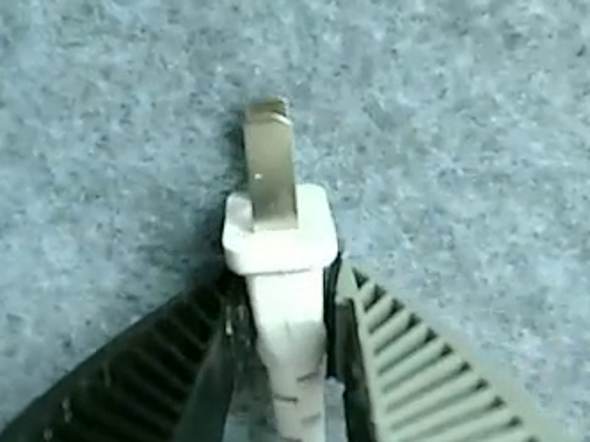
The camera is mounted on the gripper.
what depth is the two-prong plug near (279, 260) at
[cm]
roughly 11.0cm
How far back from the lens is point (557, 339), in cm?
roughly 13.3cm
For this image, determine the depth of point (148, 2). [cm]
roughly 11.3cm
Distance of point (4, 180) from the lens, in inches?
roughly 4.7in
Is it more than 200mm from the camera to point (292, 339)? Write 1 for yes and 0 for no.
0
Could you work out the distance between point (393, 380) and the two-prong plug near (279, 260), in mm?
roughly 22mm
